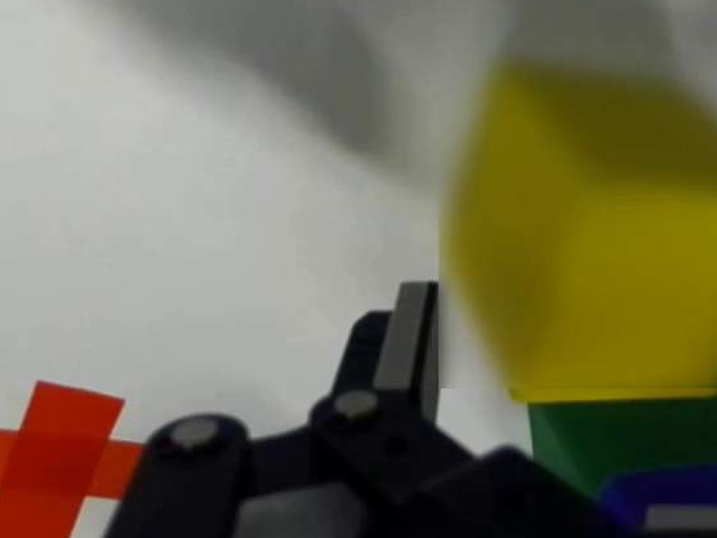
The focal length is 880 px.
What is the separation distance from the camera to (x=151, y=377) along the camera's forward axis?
0.678 feet

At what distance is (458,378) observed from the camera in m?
0.23

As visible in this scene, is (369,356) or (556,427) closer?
(369,356)

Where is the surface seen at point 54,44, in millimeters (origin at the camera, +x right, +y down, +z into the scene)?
(-52, -39, 161)

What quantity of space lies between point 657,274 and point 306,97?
0.249 feet

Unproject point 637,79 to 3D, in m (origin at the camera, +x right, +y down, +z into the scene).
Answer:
(0.062, -0.042, 0.188)

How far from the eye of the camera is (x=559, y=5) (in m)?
0.17

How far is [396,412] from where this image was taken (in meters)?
0.12

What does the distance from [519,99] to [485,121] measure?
15 mm

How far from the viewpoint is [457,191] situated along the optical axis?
7.65 inches

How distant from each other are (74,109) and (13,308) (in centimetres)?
4.6

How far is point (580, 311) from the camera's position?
155 mm

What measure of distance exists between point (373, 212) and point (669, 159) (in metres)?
0.07

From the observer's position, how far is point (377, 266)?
202 mm

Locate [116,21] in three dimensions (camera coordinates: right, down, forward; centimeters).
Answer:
(-4.2, -4.4, 16.0)

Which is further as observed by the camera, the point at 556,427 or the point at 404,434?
the point at 556,427

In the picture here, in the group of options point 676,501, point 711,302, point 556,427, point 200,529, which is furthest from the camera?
point 556,427

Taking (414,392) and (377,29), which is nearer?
(414,392)

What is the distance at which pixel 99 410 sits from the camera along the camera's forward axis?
20.9 centimetres

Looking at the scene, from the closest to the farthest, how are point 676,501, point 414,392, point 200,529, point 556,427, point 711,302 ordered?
point 200,529
point 414,392
point 711,302
point 676,501
point 556,427

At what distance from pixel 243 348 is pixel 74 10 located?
83 mm

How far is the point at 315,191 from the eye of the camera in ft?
0.62

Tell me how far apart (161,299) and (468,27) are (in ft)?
0.28
